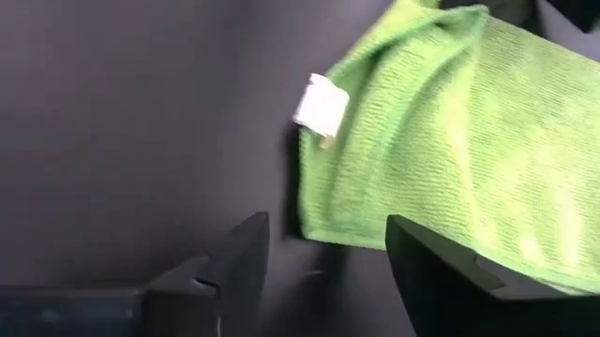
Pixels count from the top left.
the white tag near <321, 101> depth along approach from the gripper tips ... 3.2 centimeters
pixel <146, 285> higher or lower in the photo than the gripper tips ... lower
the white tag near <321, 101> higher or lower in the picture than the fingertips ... higher
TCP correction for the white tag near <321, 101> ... left by 0.2 centimeters, up by 3.8 centimeters
